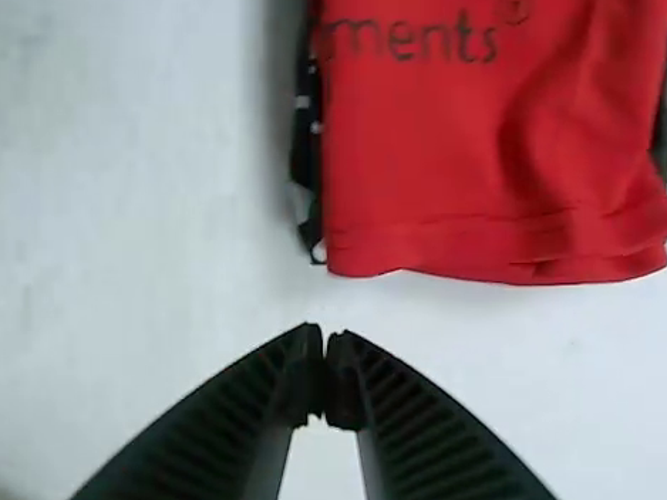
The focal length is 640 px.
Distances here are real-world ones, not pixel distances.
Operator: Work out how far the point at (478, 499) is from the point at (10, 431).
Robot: 9 in.
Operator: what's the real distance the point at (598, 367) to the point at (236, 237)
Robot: 7 in.
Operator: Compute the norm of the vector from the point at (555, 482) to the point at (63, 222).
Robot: 10 in.
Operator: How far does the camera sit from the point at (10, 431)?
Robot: 10 in.
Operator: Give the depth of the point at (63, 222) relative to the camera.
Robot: 10 in.
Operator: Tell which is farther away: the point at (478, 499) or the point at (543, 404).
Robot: The point at (543, 404).
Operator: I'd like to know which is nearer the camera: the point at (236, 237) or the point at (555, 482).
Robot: The point at (236, 237).
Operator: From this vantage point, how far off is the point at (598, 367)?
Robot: 12 in.
